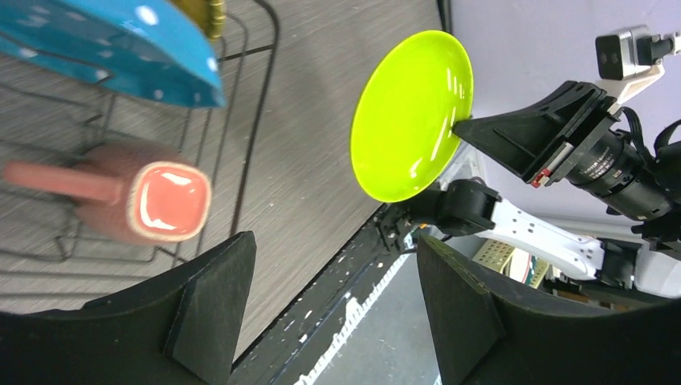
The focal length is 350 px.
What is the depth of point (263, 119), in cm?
40.7
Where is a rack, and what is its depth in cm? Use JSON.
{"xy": [83, 265], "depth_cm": 29.2}
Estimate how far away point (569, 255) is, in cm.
53.3
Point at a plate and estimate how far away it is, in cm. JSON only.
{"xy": [417, 94], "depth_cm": 30.9}
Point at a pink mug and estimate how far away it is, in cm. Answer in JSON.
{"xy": [138, 190], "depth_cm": 20.3}
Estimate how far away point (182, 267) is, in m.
0.099
